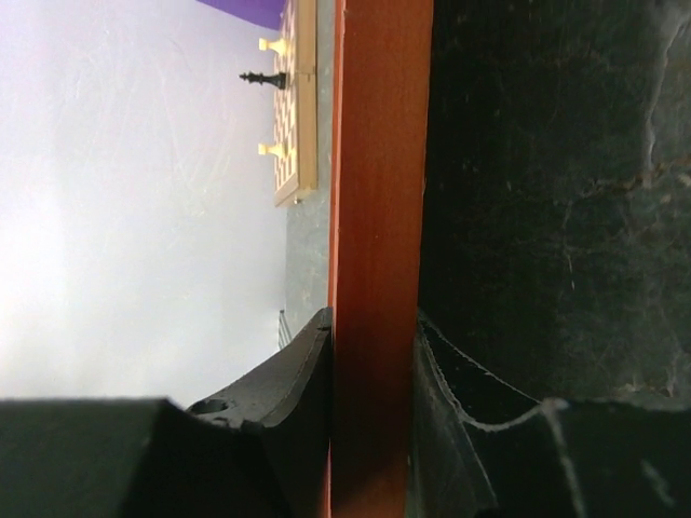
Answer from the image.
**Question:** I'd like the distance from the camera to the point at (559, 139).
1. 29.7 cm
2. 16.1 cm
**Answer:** 2

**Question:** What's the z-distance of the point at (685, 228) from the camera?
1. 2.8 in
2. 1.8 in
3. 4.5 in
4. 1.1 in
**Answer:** 3

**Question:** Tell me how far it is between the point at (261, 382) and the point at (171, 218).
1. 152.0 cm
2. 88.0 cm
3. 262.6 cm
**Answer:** 2

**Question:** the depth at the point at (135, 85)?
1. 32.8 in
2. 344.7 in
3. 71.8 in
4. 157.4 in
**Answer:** 1

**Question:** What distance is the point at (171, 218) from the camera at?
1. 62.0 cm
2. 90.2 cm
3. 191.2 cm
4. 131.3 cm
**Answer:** 2

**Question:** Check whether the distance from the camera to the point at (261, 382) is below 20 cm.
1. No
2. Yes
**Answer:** 2

